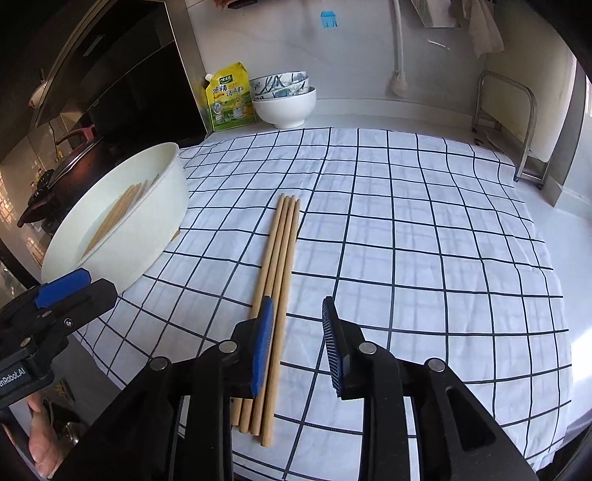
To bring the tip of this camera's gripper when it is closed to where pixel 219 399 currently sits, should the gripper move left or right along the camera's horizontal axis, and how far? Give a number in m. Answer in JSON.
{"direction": "left", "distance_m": 0.023}

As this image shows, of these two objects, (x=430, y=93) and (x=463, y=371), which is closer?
(x=463, y=371)

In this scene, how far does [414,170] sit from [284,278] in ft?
0.77

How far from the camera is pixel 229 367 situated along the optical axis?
6.9 centimetres

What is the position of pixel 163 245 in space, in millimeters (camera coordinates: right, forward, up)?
(-156, 232, 9)

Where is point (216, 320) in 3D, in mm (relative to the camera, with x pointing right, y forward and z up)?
(-68, 177, -57)

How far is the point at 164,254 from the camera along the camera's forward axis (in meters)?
0.24

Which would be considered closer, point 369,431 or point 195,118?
point 369,431

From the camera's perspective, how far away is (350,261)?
0.642ft

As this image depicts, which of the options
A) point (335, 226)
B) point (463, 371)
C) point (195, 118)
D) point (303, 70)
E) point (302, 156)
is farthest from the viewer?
point (195, 118)

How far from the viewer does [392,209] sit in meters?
0.23

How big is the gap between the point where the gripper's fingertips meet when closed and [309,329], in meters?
0.04

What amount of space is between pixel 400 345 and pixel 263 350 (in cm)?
11.0

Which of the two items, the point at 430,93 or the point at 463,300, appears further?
the point at 430,93

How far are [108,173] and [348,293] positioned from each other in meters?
0.47

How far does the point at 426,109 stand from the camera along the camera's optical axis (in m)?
0.38

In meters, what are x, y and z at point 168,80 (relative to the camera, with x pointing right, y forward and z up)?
(-0.322, 0.376, 0.431)

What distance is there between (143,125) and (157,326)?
649 mm

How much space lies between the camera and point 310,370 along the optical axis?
0.469ft

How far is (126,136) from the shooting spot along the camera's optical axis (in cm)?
53.2

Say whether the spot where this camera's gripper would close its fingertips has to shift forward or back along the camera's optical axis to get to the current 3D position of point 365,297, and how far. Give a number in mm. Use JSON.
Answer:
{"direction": "forward", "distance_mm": 43}

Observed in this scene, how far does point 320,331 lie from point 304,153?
27.3cm

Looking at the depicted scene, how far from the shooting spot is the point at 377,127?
0.38m

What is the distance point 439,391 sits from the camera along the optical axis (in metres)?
0.05

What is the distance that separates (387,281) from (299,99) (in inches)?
14.42

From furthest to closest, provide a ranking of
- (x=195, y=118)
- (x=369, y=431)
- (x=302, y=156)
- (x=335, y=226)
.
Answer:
(x=195, y=118) > (x=302, y=156) > (x=335, y=226) > (x=369, y=431)

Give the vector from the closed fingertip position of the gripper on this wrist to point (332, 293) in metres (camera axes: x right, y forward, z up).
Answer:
(0.027, 0.050, 0.004)
